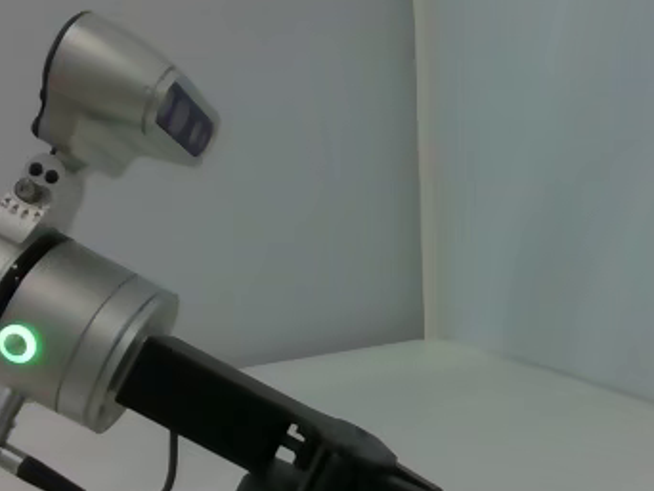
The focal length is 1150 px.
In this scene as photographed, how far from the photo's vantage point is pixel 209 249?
0.908 meters

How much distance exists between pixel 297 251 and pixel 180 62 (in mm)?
178

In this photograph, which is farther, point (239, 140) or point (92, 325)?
point (239, 140)

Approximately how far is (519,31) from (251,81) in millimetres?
209

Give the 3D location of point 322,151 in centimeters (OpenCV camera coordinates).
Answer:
(-0.4, -7.6, 94.7)

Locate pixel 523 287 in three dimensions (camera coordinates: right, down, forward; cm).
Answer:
(15.2, 3.3, 89.2)

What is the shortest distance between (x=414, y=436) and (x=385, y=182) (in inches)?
11.81

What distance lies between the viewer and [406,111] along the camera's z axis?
983mm

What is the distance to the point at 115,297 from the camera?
17.03 inches

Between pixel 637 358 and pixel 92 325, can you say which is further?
pixel 637 358

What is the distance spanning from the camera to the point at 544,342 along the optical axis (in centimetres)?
87.9

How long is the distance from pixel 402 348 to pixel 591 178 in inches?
9.77

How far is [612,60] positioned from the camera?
0.768 metres

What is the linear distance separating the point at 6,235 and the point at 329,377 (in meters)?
0.476

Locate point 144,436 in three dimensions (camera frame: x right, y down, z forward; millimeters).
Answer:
(-117, 124, 759)

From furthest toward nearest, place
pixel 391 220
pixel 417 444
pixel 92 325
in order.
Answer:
pixel 391 220, pixel 417 444, pixel 92 325

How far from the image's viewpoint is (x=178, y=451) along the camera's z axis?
0.724 metres

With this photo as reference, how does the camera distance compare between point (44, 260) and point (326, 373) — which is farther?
point (326, 373)

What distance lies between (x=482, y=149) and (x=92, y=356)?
548 mm

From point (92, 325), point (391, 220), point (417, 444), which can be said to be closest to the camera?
point (92, 325)

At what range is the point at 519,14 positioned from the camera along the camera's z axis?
33.57 inches

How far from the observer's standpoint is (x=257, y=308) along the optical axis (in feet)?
3.071

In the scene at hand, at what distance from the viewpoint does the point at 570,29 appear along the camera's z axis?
0.803 m
